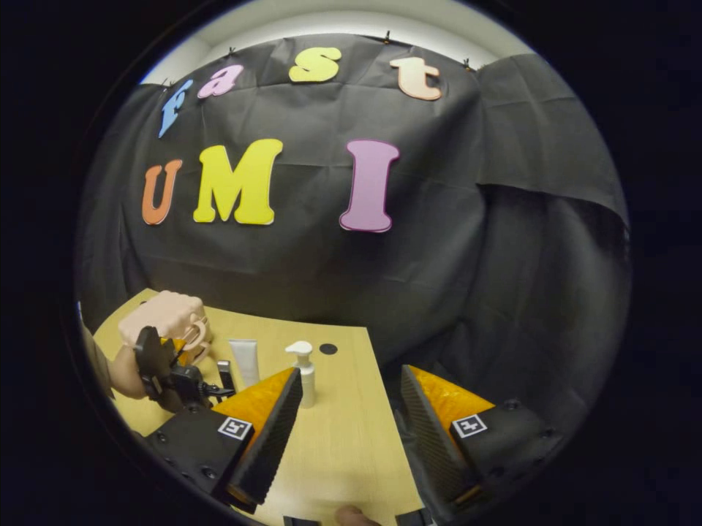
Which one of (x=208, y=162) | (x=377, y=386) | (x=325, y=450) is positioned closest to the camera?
(x=325, y=450)

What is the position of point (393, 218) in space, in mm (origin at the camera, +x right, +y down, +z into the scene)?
(141, -168, 777)

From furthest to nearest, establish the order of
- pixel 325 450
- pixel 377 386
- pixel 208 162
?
pixel 208 162
pixel 377 386
pixel 325 450

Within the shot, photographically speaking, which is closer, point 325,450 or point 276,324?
point 325,450

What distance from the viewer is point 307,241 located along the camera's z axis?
2.520 feet

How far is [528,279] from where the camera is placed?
64.8cm

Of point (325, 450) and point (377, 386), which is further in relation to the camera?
point (377, 386)

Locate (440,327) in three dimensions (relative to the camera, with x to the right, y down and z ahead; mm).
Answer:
(369, 292, 902)

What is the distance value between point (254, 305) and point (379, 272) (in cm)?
47.0

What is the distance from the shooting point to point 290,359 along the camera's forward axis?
2.008ft

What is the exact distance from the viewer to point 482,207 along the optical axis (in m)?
0.819

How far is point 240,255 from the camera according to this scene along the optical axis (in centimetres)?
76.7

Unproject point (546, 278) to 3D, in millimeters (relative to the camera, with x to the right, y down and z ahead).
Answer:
(623, 36, 578)

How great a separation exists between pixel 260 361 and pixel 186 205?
0.696m

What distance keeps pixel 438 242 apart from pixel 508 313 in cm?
39.3

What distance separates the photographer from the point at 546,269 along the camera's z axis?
0.580m

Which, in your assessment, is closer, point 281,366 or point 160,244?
point 281,366

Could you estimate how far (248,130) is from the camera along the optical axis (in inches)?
26.75

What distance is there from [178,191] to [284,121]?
0.496m

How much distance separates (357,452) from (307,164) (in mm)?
881

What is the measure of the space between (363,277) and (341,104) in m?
0.712

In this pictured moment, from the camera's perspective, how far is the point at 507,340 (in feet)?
2.234

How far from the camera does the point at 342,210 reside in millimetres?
749
